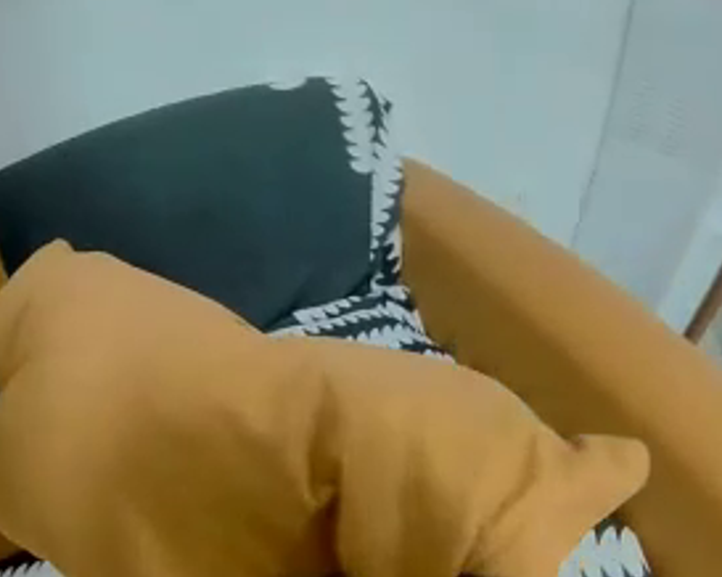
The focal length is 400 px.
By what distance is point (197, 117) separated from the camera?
0.44m

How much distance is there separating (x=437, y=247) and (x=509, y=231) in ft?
0.27

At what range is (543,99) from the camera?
65.9cm

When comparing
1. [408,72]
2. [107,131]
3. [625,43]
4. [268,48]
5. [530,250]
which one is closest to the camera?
[530,250]

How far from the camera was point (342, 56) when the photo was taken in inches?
19.88

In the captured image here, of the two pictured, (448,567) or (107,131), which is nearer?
(448,567)

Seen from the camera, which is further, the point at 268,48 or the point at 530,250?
the point at 268,48

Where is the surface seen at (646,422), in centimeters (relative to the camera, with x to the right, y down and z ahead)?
(19.9, 8.5, 22.6)

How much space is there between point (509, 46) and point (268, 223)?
0.46 meters

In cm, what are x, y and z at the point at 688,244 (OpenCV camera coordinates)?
(60.5, -11.3, 62.4)

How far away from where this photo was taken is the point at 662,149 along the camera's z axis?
2.093 ft

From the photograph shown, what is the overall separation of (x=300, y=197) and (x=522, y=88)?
43.1cm

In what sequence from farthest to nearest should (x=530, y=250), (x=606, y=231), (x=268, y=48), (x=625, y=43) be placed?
(x=606, y=231)
(x=625, y=43)
(x=268, y=48)
(x=530, y=250)

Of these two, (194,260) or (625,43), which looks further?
(625,43)

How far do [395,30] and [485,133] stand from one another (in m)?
0.23

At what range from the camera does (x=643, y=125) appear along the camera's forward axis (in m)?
0.66

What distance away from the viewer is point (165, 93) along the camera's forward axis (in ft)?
1.45

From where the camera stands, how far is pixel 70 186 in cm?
39.2

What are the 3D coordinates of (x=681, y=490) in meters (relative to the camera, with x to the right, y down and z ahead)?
(0.218, 0.128, 0.197)

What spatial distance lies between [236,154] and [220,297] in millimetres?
163

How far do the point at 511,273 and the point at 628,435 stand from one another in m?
0.17

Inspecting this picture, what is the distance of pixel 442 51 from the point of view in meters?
0.55

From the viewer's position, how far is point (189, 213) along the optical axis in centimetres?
44.1
